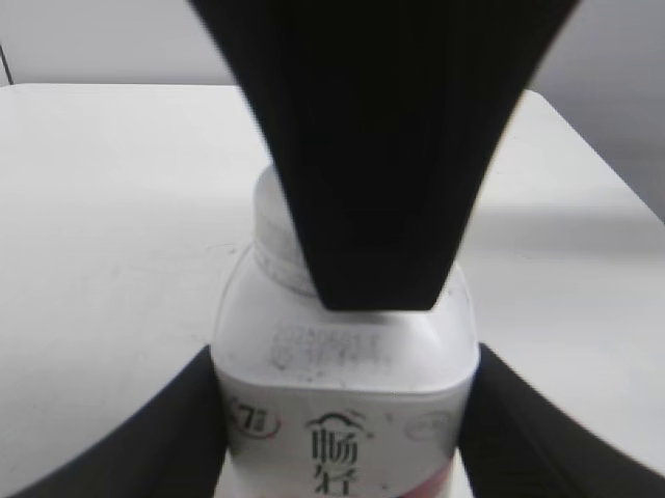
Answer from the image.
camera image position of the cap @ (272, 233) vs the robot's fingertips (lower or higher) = Higher.
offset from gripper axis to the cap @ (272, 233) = Left 1.4 cm, up 4.1 cm.
